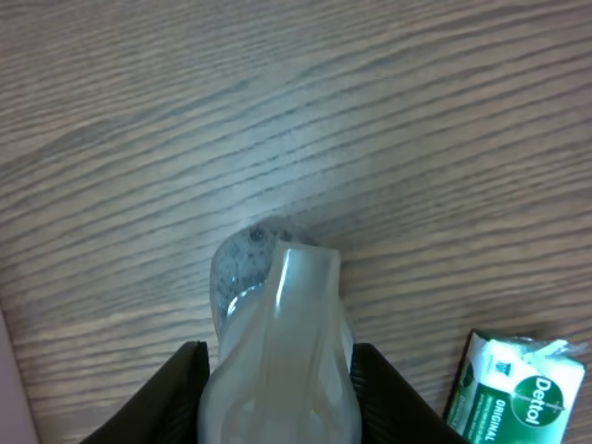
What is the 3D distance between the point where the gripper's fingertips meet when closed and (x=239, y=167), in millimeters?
168

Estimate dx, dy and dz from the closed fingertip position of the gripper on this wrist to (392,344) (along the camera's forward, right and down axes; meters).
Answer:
(0.153, 0.064, 0.041)

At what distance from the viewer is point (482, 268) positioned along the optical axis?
0.812ft

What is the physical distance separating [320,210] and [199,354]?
6.62 inches

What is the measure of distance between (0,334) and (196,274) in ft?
0.422

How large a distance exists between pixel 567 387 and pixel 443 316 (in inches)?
2.76

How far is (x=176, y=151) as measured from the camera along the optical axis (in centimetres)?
24.5

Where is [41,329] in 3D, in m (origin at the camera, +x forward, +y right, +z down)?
(0.246, -0.163, 0.069)

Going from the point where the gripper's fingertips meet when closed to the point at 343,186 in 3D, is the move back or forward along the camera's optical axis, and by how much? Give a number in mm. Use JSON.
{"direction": "forward", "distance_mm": 151}

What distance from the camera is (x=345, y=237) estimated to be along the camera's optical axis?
0.247 m

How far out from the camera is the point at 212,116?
0.244 meters

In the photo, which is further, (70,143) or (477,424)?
(70,143)

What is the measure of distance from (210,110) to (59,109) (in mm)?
96

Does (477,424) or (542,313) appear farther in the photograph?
(542,313)

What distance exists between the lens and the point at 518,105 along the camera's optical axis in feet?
0.807

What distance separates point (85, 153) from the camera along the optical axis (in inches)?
9.61

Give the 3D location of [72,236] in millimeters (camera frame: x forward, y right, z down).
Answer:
(245, -142, 9)

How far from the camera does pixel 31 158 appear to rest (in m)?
0.244

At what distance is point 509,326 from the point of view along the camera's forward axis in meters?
0.249

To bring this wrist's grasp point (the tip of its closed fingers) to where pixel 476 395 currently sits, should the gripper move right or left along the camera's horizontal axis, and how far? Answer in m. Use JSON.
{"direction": "right", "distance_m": 0.105}

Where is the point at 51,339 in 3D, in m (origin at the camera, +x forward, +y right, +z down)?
(0.246, -0.156, 0.075)

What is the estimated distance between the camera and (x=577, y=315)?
0.816 feet

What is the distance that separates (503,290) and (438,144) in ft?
0.317

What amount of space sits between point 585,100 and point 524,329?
0.467ft
